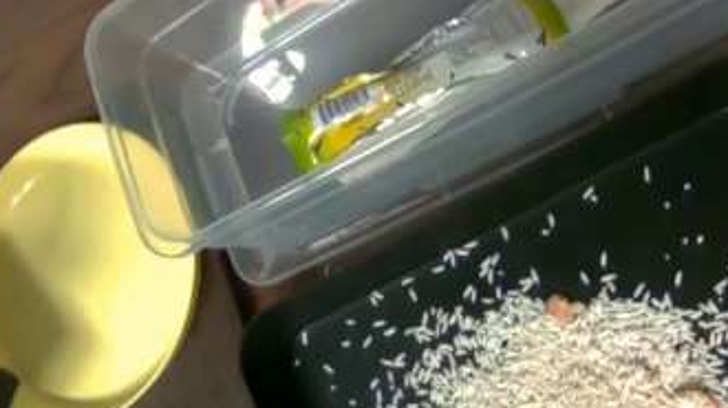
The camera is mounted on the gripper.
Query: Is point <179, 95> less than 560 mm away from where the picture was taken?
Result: Yes.
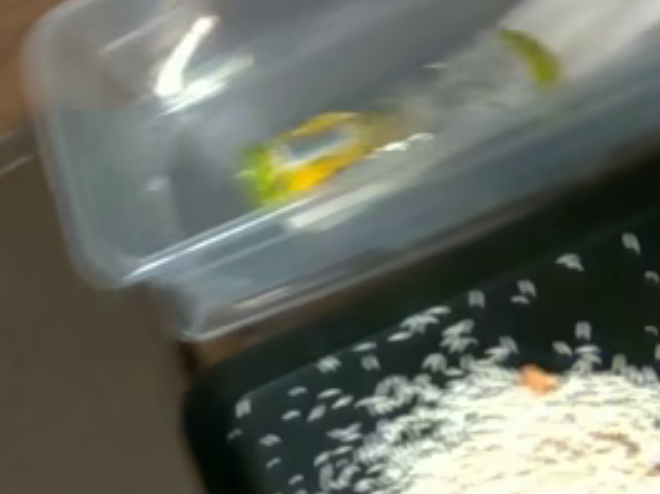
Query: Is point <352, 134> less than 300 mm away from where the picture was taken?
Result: No.
